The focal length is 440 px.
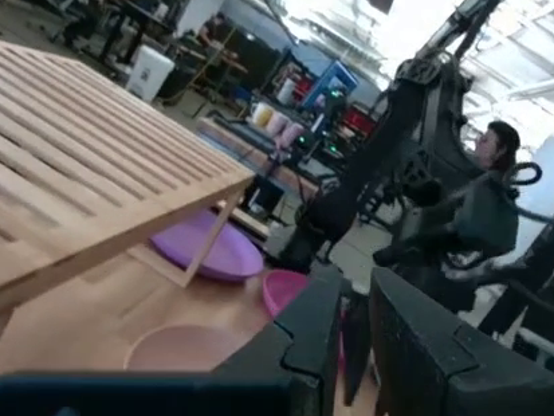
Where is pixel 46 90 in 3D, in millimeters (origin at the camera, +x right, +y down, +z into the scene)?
(-187, -96, 373)

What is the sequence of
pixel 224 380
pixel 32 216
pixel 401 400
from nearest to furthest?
pixel 224 380, pixel 401 400, pixel 32 216

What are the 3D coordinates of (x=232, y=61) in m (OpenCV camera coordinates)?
(-0.466, -1.589, 4.775)

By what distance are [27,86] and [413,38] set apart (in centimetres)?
474.7

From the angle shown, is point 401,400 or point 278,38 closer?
point 401,400

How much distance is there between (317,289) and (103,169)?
23.6 centimetres

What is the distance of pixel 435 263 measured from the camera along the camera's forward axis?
1.287 ft

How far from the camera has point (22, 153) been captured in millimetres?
245

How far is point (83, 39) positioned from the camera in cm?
486.6

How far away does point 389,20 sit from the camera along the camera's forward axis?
4.488 metres

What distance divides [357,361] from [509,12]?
4374 millimetres

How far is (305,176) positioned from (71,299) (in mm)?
1519

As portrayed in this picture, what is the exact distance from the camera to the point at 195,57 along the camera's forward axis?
4812 mm

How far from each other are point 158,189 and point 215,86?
4.767 metres

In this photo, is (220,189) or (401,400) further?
(220,189)

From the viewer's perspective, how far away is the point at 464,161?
49.4cm

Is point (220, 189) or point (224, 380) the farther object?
point (220, 189)

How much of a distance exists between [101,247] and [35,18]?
5.542m

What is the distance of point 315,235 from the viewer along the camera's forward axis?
77.6cm

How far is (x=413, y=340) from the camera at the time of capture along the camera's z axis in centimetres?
7.2

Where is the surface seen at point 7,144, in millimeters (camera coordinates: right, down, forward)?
(-143, -34, 246)

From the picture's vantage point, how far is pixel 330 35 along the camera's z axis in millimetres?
4628

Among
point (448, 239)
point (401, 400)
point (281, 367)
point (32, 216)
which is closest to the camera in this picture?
point (281, 367)
